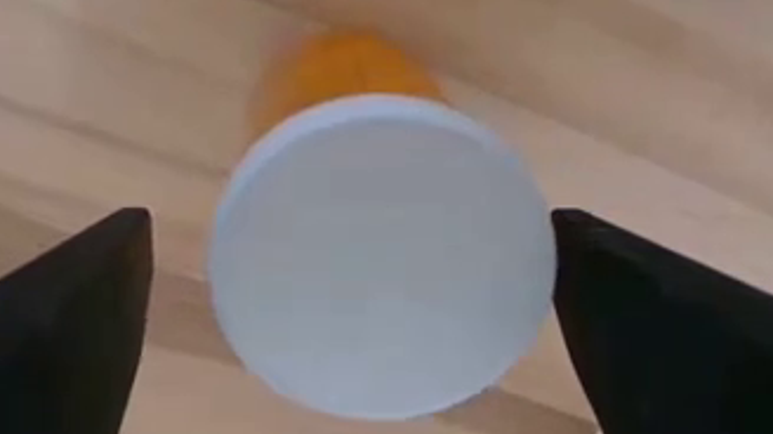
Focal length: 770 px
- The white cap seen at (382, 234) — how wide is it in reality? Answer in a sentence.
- I'd put it at 4.5 centimeters.
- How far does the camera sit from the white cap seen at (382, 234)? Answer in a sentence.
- The depth is 9.9 centimeters.
